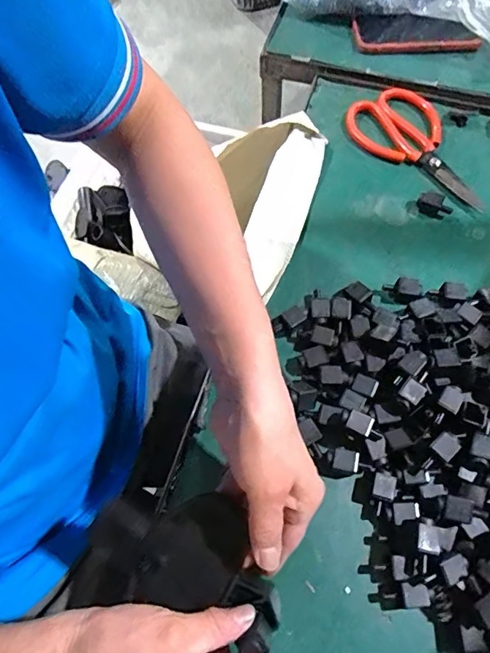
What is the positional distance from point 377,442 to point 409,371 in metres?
0.07

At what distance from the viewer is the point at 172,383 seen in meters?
0.48

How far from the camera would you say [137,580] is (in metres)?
0.30

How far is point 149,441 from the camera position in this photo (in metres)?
0.45

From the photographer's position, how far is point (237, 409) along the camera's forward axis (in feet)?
0.90

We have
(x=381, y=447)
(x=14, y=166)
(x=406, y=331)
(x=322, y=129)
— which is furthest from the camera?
(x=322, y=129)

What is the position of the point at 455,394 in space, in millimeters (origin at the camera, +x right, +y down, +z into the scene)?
(173, 57, 361)

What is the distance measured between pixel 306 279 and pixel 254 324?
16.9 cm

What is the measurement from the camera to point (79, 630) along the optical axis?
25.5 cm

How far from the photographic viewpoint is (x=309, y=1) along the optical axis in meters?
0.63

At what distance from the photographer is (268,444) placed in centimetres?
26.1

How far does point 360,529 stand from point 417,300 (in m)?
0.21

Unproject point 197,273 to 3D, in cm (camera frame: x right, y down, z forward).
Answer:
(-3.0, -3.3, 30.3)

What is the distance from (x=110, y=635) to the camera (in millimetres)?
251

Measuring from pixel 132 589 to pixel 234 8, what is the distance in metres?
2.01

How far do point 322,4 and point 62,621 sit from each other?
720 millimetres

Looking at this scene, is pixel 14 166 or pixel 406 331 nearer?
pixel 14 166

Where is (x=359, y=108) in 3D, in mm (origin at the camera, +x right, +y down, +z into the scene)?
(134, -248, 543)

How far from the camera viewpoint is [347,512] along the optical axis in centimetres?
35.5

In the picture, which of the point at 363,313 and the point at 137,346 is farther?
the point at 137,346

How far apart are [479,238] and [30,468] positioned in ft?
1.53

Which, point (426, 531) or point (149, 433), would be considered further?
point (149, 433)

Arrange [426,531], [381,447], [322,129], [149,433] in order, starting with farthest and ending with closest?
[322,129] > [149,433] > [381,447] > [426,531]
